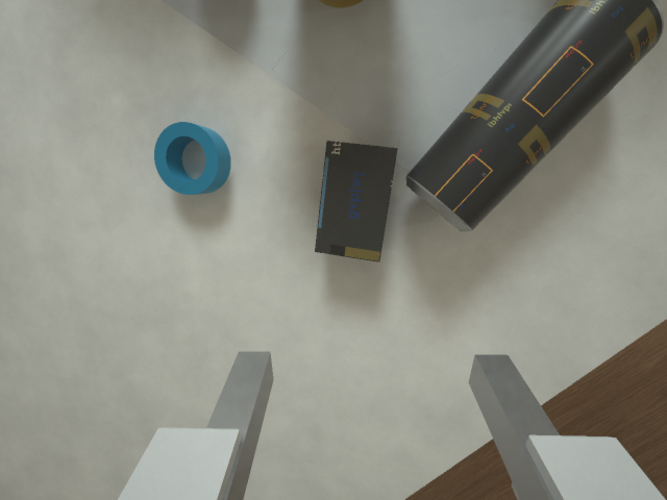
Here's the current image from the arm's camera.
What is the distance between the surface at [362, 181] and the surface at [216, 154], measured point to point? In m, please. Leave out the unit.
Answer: 0.108
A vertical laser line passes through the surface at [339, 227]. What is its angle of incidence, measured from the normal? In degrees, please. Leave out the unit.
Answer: 0
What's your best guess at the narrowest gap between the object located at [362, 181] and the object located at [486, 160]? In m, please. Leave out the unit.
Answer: 0.008
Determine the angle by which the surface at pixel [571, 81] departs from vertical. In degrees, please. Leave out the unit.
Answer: 82
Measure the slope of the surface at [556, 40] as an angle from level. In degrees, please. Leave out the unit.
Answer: 35
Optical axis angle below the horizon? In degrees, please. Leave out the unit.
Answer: 74
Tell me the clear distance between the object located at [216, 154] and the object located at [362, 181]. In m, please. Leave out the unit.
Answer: 0.080
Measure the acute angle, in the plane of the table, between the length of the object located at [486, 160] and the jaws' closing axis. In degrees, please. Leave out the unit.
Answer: 50
